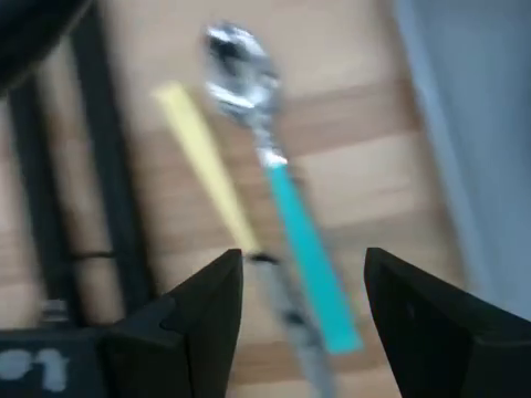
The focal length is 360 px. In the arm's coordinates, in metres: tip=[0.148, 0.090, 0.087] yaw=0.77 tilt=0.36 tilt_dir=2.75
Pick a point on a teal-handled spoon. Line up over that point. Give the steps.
Teal-handled spoon: at (289, 222)
Spot straight below the gripper: (318, 231)
Gap right in the picture ≈ -0.017 m
Gap up in the picture ≈ 0.005 m
Picture right, in the arm's axes = (cos(yaw), sin(yaw)) = (cos(0.77), sin(0.77)) = (0.718, 0.696)
Picture up, in the arm's axes = (-sin(yaw), cos(yaw)) = (-0.696, 0.718)
Move = gap right · picture right + gap up · picture up = -0.017 · (0.718, 0.696) + 0.005 · (-0.696, 0.718) = (-0.016, -0.008) m
Goal = tip + move = (0.148, 0.090) + (-0.016, -0.008) = (0.132, 0.082) m
Length of the move = √((-0.016)² + (-0.008)²) = 0.018 m
Lined up before moving (within 0.02 m)? 0.018 < 0.02, so yes
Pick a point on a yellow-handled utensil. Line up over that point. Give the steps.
Yellow-handled utensil: at (208, 166)
Spot straight below the gripper: (318, 231)
Gap right in the picture ≈ -0.066 m
Gap up in the picture ≈ 0.039 m
Picture right, in the arm's axes = (cos(yaw), sin(yaw)) = (cos(0.77), sin(0.77)) = (0.718, 0.696)
Picture up, in the arm's axes = (-sin(yaw), cos(yaw)) = (-0.696, 0.718)
Move = gap right · picture right + gap up · picture up = -0.066 · (0.718, 0.696) + 0.039 · (-0.696, 0.718) = (-0.075, -0.018) m
Goal = tip + move = (0.148, 0.090) + (-0.075, -0.018) = (0.073, 0.072) m
Length of the move = √((-0.075)² + (-0.018)²) = 0.077 m
Lined up before moving (within 0.02 m)? 0.077 ≥ 0.02, so no
